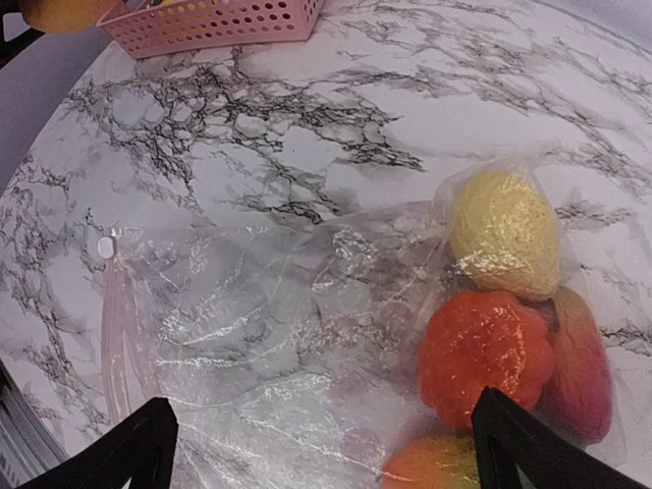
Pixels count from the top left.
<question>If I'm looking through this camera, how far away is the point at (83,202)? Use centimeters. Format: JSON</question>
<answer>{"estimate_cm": 33.3}</answer>
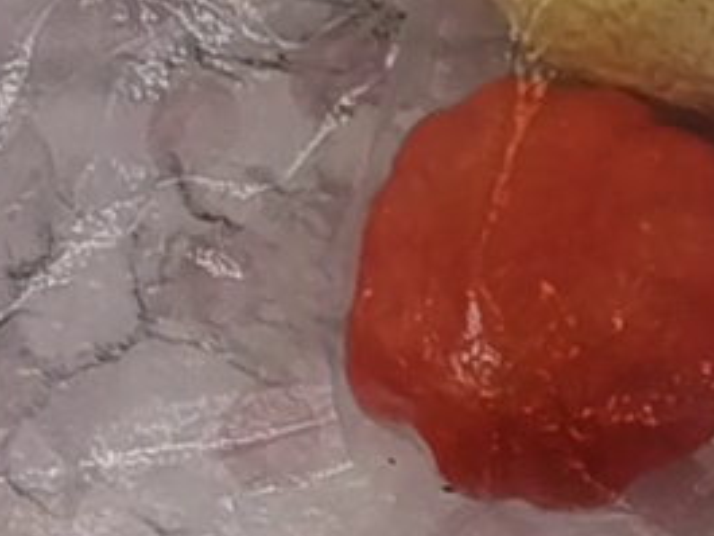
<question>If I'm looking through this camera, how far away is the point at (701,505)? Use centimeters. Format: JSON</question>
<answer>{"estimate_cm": 19.2}</answer>
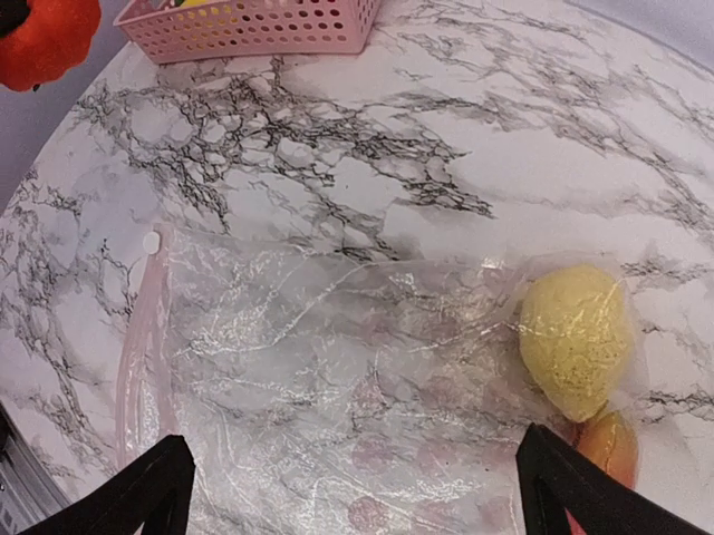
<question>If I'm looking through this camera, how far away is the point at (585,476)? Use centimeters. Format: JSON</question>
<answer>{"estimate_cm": 6.4}</answer>
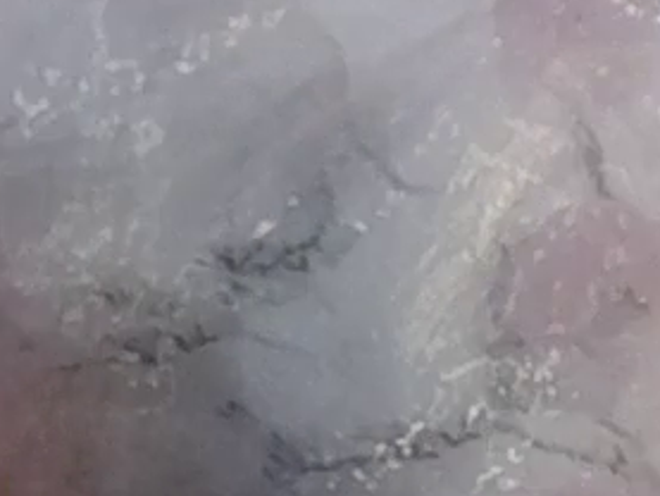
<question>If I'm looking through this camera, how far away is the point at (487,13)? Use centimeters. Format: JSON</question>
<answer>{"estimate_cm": 12.3}</answer>
